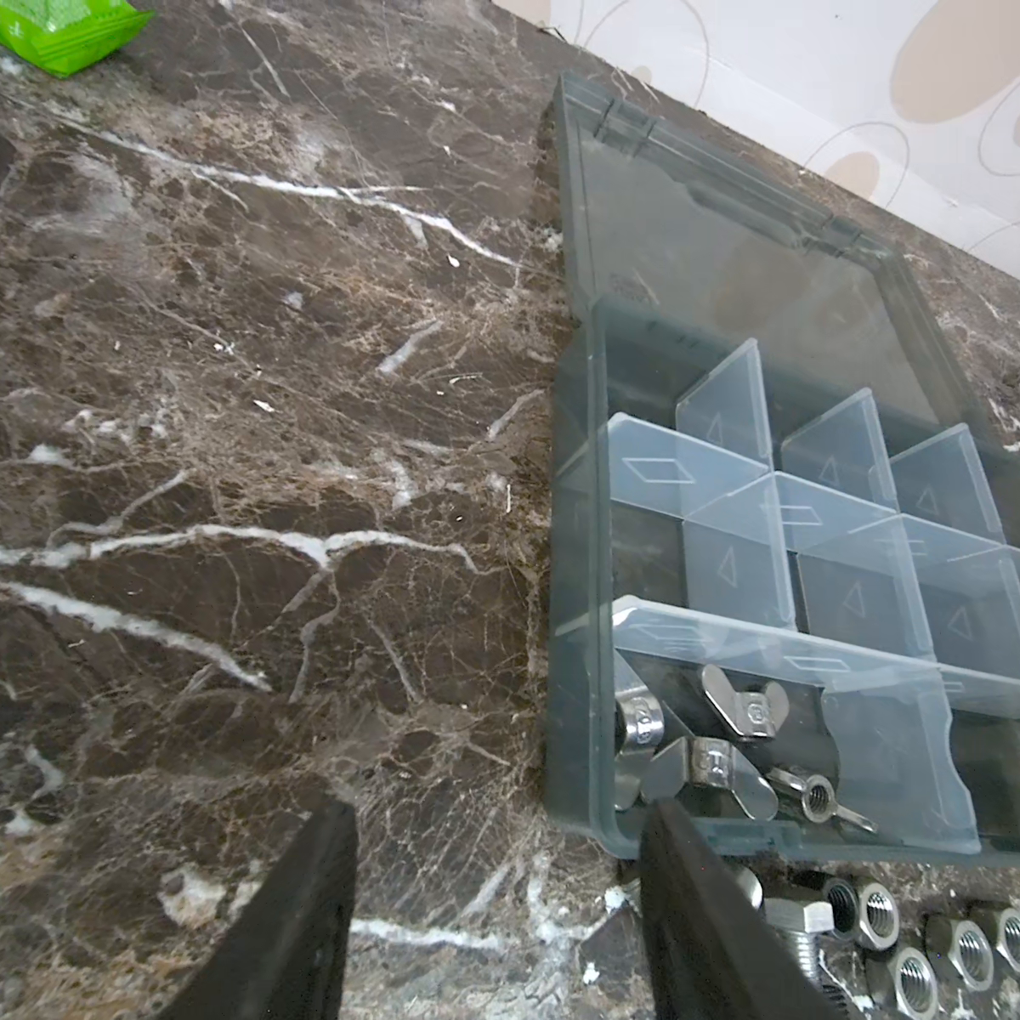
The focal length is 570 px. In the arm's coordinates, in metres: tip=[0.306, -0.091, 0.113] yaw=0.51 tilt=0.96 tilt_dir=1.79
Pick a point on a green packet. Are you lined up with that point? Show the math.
Green packet: at (58, 33)
Going straight down, the gripper lands at: (364, 820)
Error right in the picture ≈ -0.148 m
Error up in the picture ≈ 0.258 m
Picture right, in the arm's axes = (cos(yaw), sin(yaw)) = (cos(0.51), sin(0.51)) = (0.873, 0.488)
Picture up, in the arm's axes = (-sin(yaw), cos(yaw)) = (-0.488, 0.873)
Move = error right × picture right + error up × picture up = -0.148 × (0.873, 0.488) + 0.258 × (-0.488, 0.873) = (-0.255, 0.153) m
Goal = tip + move = (0.306, -0.091) + (-0.255, 0.153) = (0.051, 0.062) m
Length of the move = √((-0.255)² + 0.153²) = 0.297 m
Lined up (within 0.02 m)? 0.297 ≥ 0.02, so no
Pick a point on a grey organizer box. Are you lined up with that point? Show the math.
Grey organizer box: at (812, 561)
Going straight down, the gripper lands at: (364, 820)
Error right in the picture ≈ 0.211 m
Error up in the picture ≈ 0.105 m
Picture right, in the arm's axes = (cos(yaw), sin(yaw)) = (cos(0.51), sin(0.51)) = (0.873, 0.488)
Picture up, in the arm's axes = (-sin(yaw), cos(yaw)) = (-0.488, 0.873)
Move = error right × picture right + error up × picture up = 0.211 × (0.873, 0.488) + 0.105 × (-0.488, 0.873) = (0.133, 0.195) m
Goal = tip + move = (0.306, -0.091) + (0.133, 0.195) = (0.439, 0.104) m
Length of the move = √(0.133² + 0.195²) = 0.236 m
Lined up (within 0.02 m)? 0.236 ≥ 0.02, so no
